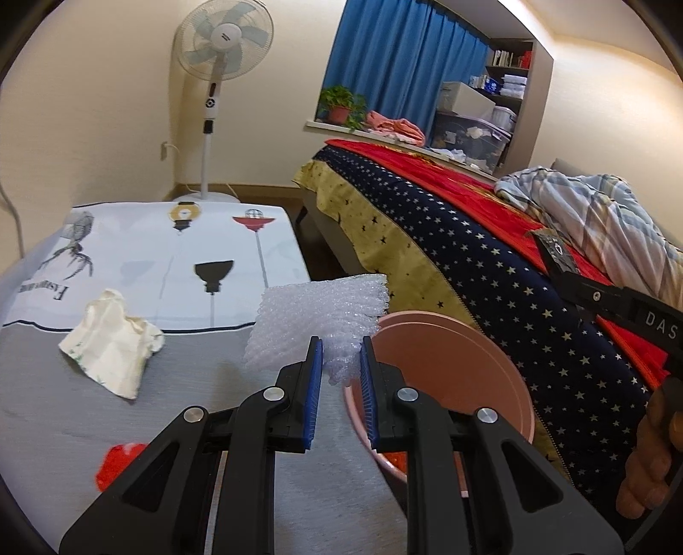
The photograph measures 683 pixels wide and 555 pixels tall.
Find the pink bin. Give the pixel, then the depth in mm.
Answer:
(453, 363), 357 mm

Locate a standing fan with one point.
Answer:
(224, 47)

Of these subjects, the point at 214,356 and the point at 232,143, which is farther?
the point at 232,143

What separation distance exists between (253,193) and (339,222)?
894mm

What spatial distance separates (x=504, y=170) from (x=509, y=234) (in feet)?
7.571

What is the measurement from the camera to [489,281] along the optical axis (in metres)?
0.333

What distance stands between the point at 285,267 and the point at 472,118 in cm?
227.7

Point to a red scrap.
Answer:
(118, 463)

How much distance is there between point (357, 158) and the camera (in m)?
0.734

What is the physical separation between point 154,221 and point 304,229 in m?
0.926

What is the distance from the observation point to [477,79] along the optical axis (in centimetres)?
186.7

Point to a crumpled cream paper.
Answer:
(113, 342)

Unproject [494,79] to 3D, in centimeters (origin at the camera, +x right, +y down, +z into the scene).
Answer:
(161.5, -210.0, 180.1)

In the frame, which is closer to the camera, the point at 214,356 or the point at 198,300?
the point at 214,356

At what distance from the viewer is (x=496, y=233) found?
34.8 cm

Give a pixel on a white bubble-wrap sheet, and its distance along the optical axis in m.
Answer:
(318, 314), 0.142 m

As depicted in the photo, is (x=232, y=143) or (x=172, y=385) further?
(x=232, y=143)

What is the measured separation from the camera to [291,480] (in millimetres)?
143

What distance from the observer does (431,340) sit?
0.357 metres

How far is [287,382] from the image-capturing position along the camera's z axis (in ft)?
0.277

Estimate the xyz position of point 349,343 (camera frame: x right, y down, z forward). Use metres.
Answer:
(0.004, 0.030, 0.120)

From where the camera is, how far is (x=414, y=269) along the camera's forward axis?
46.3 centimetres

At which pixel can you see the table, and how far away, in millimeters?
[128, 256], 291 millimeters
